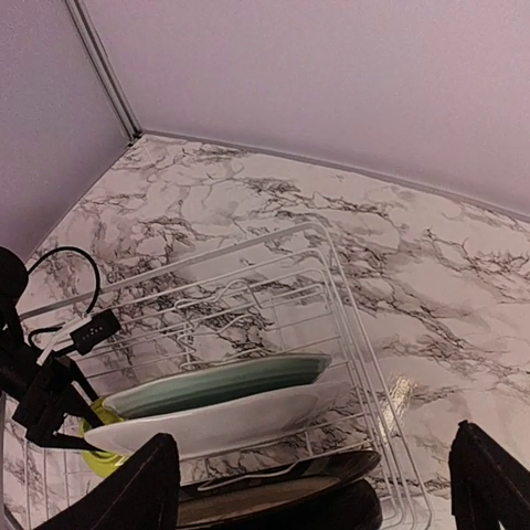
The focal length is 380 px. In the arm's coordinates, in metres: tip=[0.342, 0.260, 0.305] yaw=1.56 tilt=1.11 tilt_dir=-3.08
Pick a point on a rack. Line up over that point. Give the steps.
Rack: at (266, 295)
Where the gripper would land: (337, 482)
Offset right in the image ≈ -0.092 m
Offset up in the image ≈ 0.242 m
Image right, in the arm's axes = (cos(yaw), sin(yaw)) = (cos(1.56), sin(1.56)) = (0.011, 1.000)
Image up, in the arm's axes = (-sin(yaw), cos(yaw)) = (-1.000, 0.011)
Move = offset right × image right + offset up × image up = -0.092 × (0.011, 1.000) + 0.242 × (-1.000, 0.011) = (-0.243, -0.089) m
Target = tip + move = (0.342, 0.260) + (-0.243, -0.089) = (0.099, 0.171) m
Length of the move = √((-0.243)² + (-0.089)²) = 0.259 m
Lined up already (within 0.02 m)? 0.259 ≥ 0.02, so no
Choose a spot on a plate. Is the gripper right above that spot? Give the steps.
Plate: at (208, 387)
Where the gripper would land: (337, 482)
Offset right in the image ≈ -0.074 m
Offset up in the image ≈ 0.055 m
Image right, in the arm's axes = (cos(yaw), sin(yaw)) = (cos(1.56), sin(1.56)) = (0.011, 1.000)
Image up, in the arm's axes = (-sin(yaw), cos(yaw)) = (-1.000, 0.011)
Move = offset right × image right + offset up × image up = -0.074 × (0.011, 1.000) + 0.055 × (-1.000, 0.011) = (-0.056, -0.073) m
Target = tip + move = (0.342, 0.260) + (-0.056, -0.073) = (0.286, 0.187) m
Length of the move = √((-0.056)² + (-0.073)²) = 0.092 m
Lined up (within 0.02 m)? 0.092 ≥ 0.02, so no
